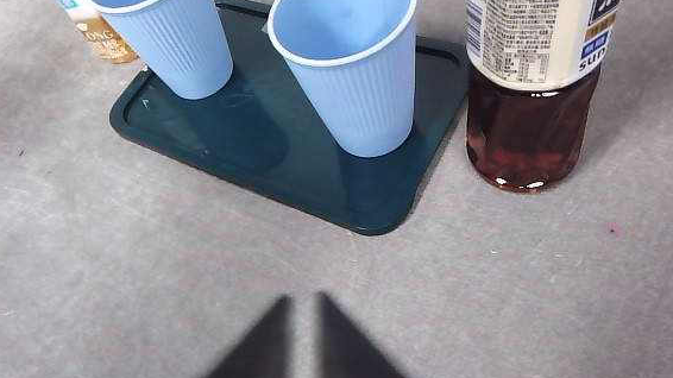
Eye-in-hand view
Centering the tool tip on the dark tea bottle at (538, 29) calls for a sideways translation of 9.0cm to the right.
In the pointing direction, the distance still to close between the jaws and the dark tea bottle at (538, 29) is 11.0cm.
